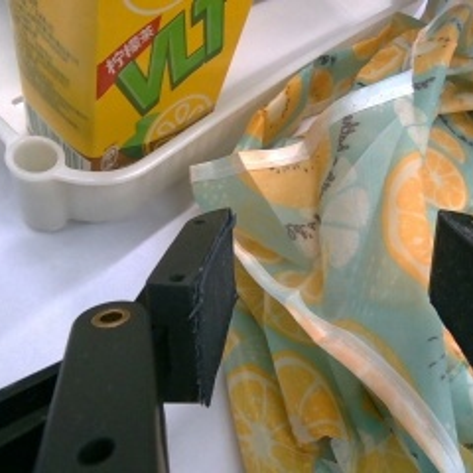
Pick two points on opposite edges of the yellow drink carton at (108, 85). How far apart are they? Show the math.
Actual size ≈ 7.0 cm
Edge pixels: (22, 85), (219, 85)
Size in pixels = 219 − 22 = 197 px
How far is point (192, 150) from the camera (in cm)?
16.6
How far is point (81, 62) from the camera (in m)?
0.118
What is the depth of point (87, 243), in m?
0.167
